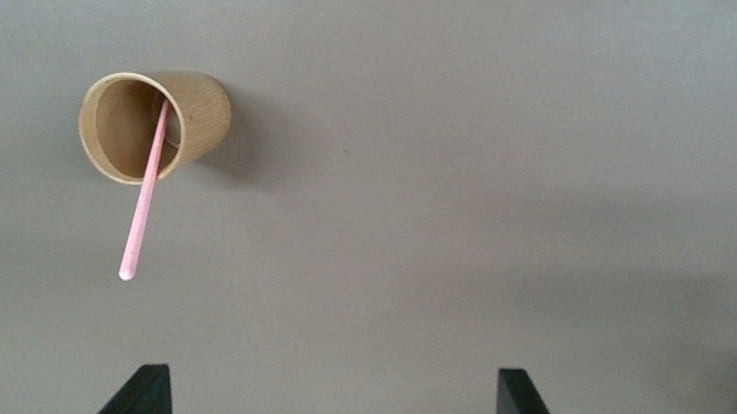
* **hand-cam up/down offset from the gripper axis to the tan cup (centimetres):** 8 up
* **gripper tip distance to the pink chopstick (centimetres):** 25
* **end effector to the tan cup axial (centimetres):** 30
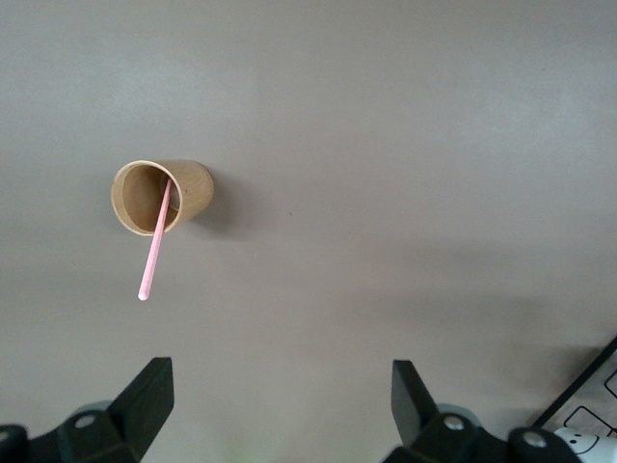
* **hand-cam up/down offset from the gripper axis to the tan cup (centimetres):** 8 up
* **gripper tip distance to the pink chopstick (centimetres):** 26
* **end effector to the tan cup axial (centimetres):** 30
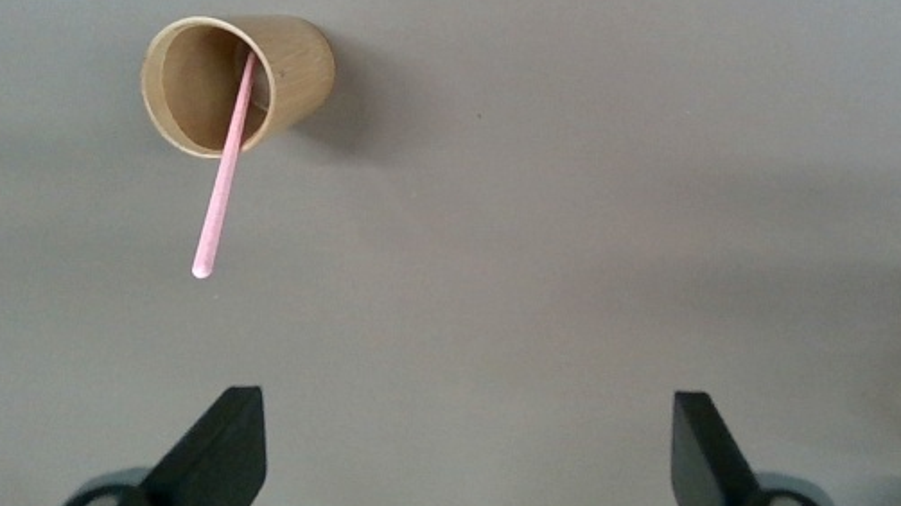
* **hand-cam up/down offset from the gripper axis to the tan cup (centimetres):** 8 up
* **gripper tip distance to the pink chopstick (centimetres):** 26
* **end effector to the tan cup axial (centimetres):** 29
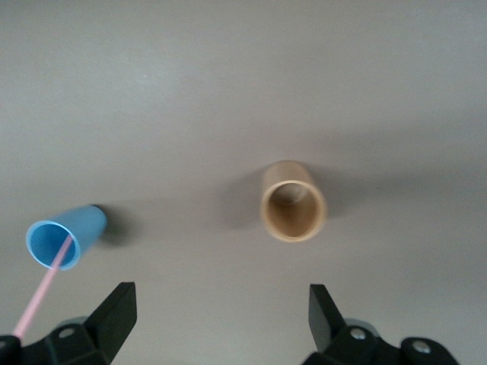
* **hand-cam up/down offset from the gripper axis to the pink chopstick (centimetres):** 14 down
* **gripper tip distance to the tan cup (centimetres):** 33
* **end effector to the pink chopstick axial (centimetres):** 19
